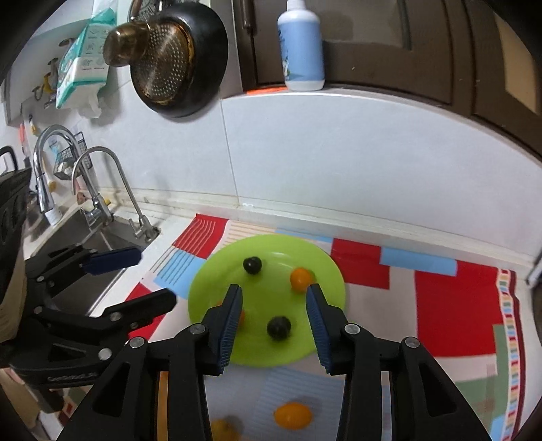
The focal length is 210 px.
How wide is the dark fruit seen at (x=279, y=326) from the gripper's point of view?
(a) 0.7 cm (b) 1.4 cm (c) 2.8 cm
(c) 2.8 cm
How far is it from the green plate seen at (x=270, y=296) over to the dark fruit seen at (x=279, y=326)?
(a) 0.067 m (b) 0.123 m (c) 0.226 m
(a) 0.067 m
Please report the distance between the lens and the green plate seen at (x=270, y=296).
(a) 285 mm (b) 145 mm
(a) 285 mm
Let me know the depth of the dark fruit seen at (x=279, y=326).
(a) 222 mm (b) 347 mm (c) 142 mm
(a) 222 mm
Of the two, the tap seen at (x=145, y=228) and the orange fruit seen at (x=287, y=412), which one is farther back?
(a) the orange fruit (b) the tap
(b) the tap
